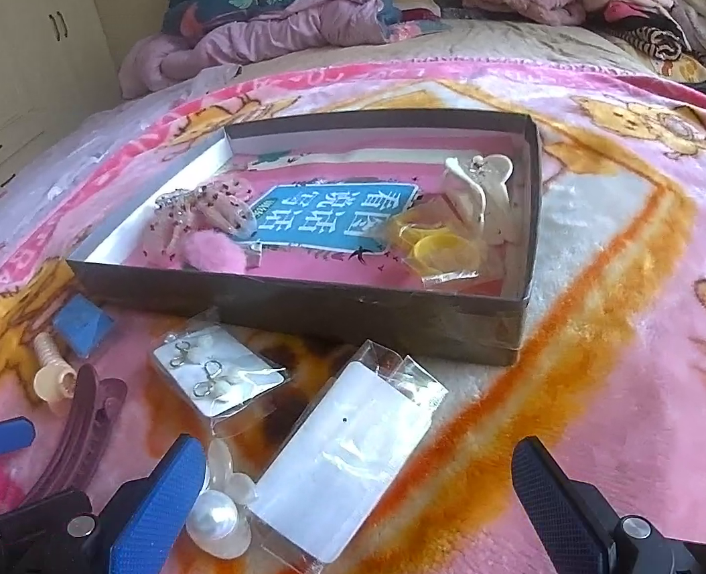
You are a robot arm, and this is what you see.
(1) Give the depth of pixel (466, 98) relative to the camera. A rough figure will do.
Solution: 46cm
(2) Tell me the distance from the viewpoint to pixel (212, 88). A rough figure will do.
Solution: 98cm
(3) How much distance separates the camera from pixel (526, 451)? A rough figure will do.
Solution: 10cm
